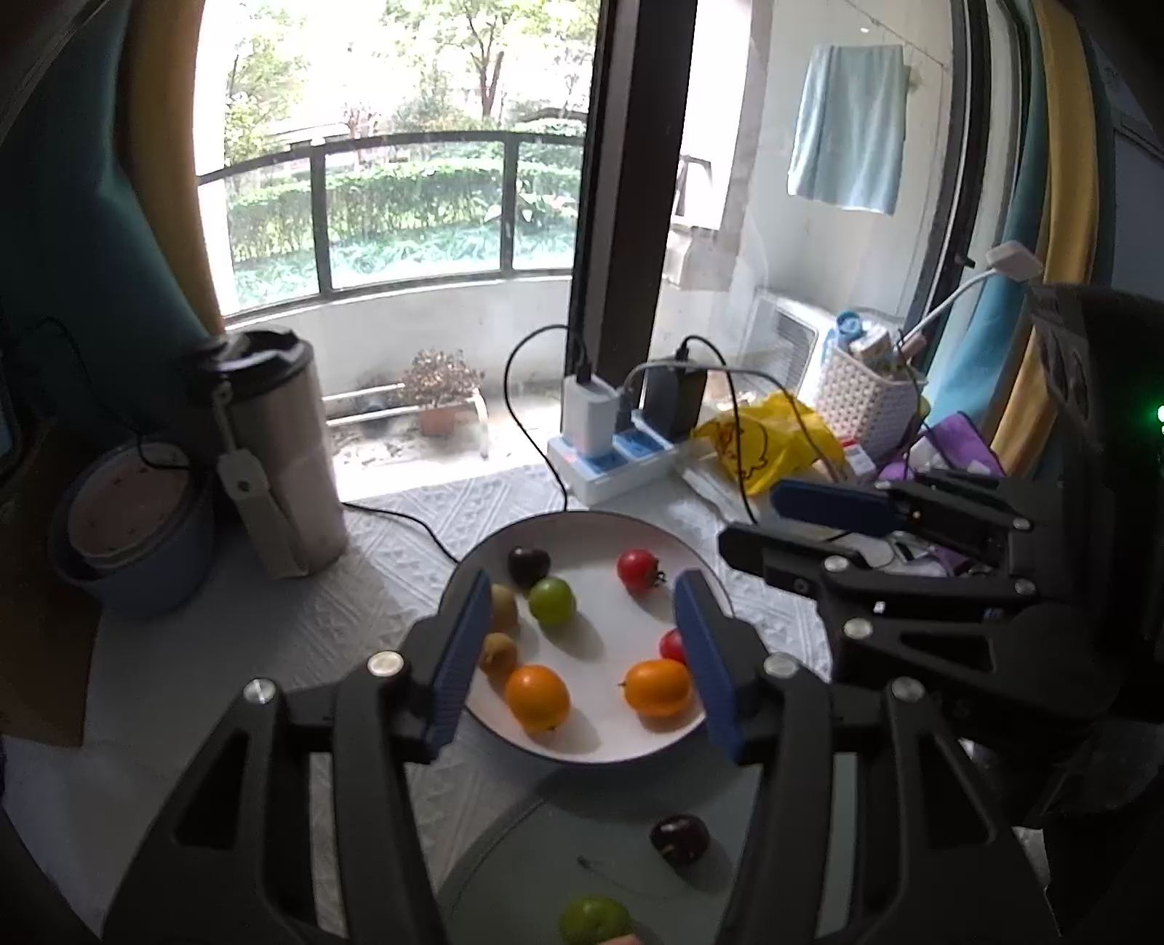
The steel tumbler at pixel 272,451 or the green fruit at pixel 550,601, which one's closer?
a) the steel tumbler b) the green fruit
a
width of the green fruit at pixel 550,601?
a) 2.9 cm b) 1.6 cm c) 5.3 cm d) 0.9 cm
a
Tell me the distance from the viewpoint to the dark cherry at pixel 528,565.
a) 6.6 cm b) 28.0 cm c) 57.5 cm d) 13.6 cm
b
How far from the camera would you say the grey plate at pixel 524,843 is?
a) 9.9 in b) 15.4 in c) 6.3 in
c
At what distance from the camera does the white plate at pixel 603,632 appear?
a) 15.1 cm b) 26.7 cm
b
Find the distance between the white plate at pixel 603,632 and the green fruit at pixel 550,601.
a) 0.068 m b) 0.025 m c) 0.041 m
c
